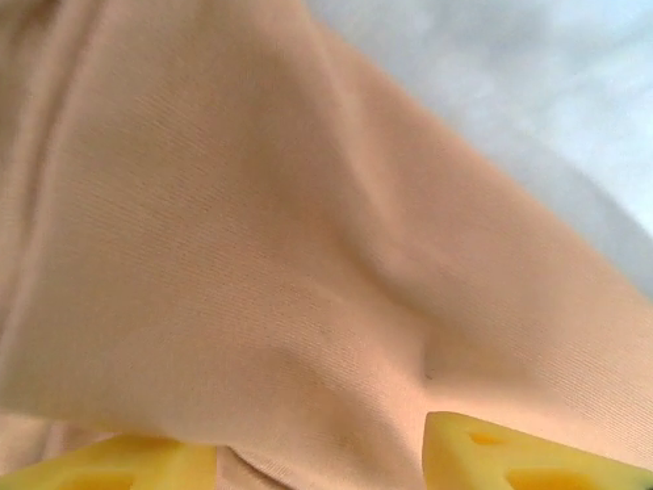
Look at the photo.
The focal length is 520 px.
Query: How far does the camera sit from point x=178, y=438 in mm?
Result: about 79 mm
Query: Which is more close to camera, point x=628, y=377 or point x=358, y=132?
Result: point x=358, y=132
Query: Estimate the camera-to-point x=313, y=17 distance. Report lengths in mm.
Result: about 79 mm
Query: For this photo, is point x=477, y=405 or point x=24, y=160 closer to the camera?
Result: point x=24, y=160
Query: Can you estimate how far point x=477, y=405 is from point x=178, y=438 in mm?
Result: about 60 mm
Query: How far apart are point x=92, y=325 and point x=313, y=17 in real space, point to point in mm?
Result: about 58 mm
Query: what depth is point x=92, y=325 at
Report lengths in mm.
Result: about 77 mm
